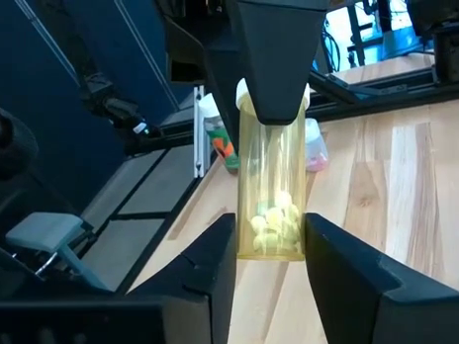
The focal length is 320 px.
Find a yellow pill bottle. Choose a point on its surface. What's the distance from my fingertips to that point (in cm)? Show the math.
Where the fingertips would meet: pixel (278, 228), depth: about 10.9 cm
Yellow pill bottle: pixel (272, 178), depth: about 9.7 cm
Forward = object depth - fingertip depth = 9.7 - 10.9 = -1.2 cm
Right of the fingertips: about -0.3 cm
Down from the fingertips: about -1.7 cm
Total distance = sqrt(forward^2 + right^2 + down^2) = sqrt((-1.2)^2 + (-0.3)^2 + (-1.7)^2) = 2.1 cm
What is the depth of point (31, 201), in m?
2.077
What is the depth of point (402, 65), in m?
0.539
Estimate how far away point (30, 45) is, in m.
2.195
